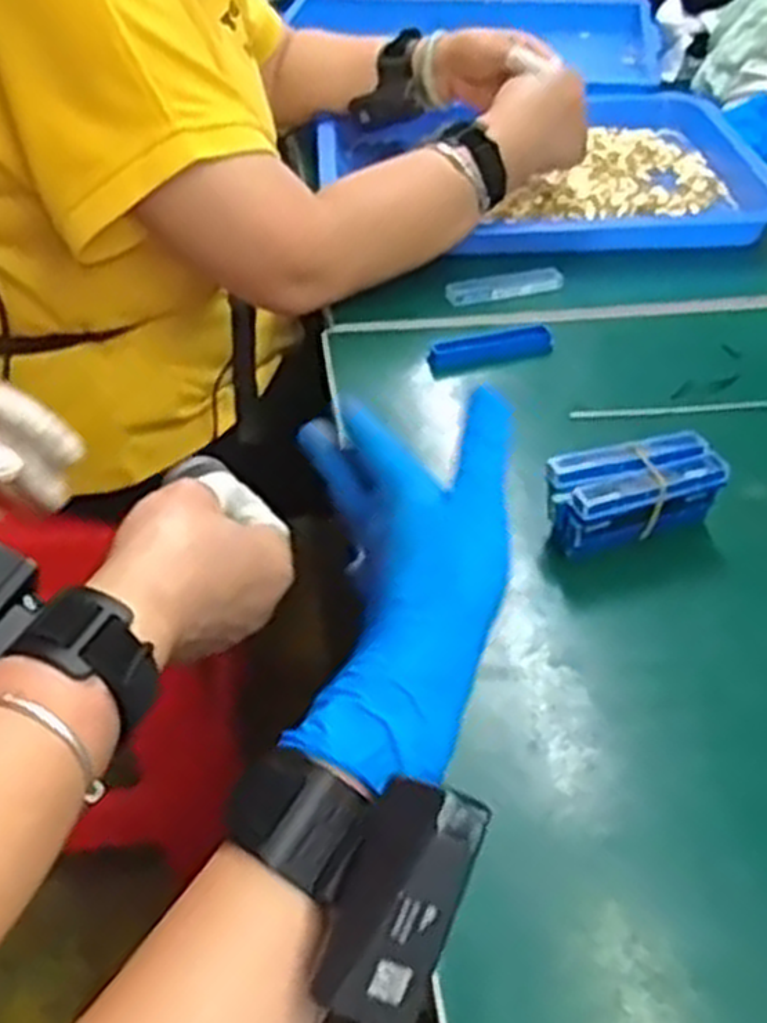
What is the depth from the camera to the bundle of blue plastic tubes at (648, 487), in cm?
62.4
